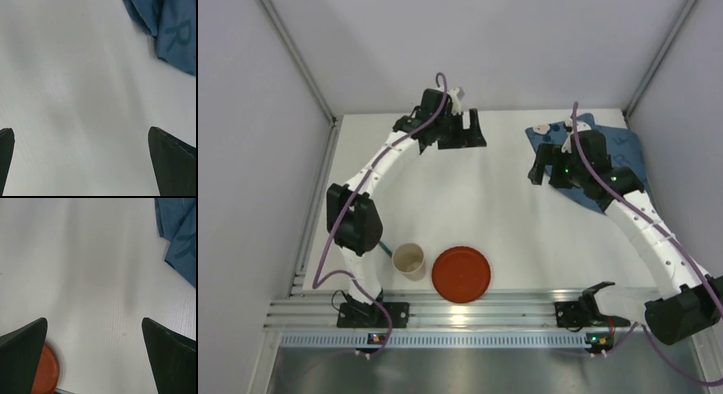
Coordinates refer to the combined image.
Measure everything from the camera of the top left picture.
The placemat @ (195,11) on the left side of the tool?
Nope.
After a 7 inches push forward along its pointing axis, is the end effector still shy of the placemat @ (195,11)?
Yep.
